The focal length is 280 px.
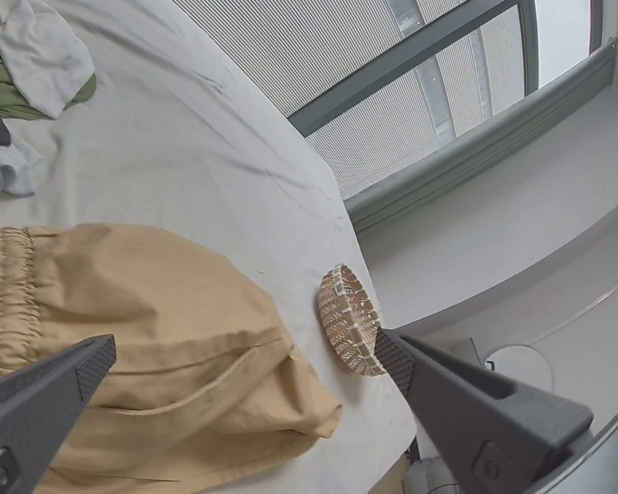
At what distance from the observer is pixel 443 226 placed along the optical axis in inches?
80.52

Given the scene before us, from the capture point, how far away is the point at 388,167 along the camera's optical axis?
1.860m

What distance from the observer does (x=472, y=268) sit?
1.875 meters

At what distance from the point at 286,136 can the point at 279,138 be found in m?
0.130

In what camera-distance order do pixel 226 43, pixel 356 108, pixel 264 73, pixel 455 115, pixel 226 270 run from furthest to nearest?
pixel 455 115, pixel 356 108, pixel 264 73, pixel 226 43, pixel 226 270

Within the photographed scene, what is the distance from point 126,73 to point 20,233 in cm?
38.0

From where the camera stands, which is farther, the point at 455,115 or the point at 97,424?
the point at 455,115

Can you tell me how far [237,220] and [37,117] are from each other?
360 mm

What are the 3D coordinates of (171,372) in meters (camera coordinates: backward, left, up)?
(-0.148, 0.077, -0.078)

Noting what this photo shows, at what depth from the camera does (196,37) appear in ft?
2.424

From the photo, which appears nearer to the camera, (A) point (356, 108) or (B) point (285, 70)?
(B) point (285, 70)

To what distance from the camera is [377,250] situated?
7.342ft

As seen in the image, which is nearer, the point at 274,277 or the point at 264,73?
the point at 274,277

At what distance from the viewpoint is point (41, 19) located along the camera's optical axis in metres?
0.164

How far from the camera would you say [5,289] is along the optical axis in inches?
4.13

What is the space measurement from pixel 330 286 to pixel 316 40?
119.4cm

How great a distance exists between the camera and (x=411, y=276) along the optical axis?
206.8 cm

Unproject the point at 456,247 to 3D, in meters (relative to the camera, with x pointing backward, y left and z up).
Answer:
(-1.967, -1.057, -0.027)

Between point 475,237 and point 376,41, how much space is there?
4.735 feet

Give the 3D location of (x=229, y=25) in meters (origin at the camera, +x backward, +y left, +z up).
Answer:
(-0.953, 0.310, 0.976)

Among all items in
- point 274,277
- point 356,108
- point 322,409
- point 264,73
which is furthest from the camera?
point 356,108

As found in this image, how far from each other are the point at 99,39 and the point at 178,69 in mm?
221

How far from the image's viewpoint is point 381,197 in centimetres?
194.1
